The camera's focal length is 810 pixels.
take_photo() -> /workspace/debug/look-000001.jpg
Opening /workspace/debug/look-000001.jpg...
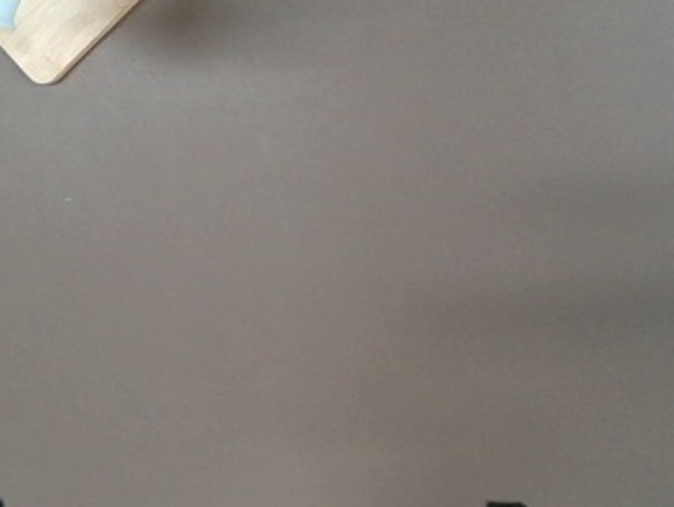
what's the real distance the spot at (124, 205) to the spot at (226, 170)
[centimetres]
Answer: 8.8 cm
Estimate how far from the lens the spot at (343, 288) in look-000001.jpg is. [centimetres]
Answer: 64.6 cm
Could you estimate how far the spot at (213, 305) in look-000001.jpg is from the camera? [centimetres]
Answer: 65.3 cm
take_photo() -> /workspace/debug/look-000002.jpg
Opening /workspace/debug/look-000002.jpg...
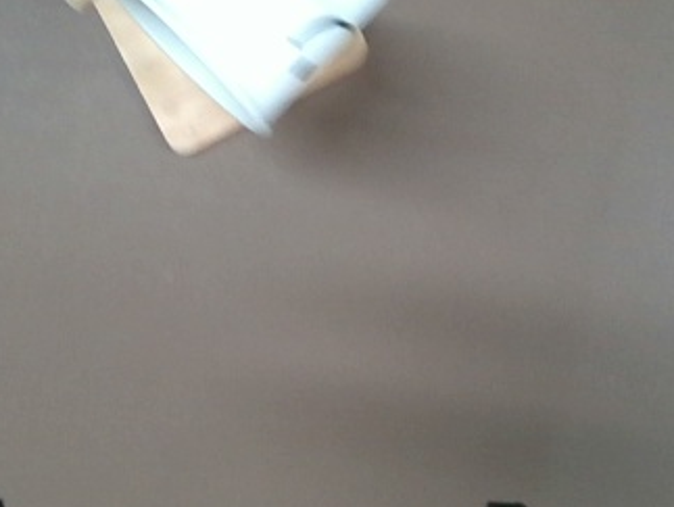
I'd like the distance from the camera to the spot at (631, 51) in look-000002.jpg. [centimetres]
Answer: 59.9 cm
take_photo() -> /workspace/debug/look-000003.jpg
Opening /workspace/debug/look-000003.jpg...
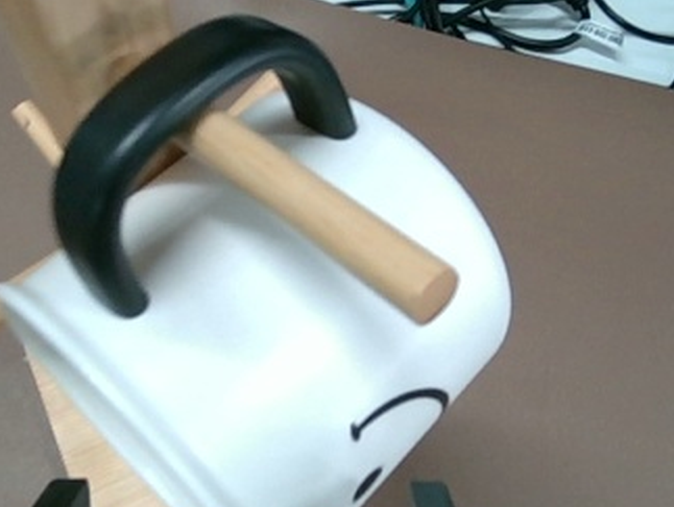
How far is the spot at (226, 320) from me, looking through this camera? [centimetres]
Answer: 15.8 cm
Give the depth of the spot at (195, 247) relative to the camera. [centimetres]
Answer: 16.3 cm
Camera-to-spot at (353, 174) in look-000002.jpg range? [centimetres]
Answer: 59.8 cm
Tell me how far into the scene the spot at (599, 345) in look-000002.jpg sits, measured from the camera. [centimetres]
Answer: 61.3 cm
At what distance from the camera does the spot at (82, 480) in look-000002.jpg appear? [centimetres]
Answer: 60.6 cm
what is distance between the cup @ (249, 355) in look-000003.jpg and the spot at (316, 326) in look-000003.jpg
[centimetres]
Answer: 1.4 cm
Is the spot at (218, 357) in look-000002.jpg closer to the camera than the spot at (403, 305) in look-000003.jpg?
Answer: no
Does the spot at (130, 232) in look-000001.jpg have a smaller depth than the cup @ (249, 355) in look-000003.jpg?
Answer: no
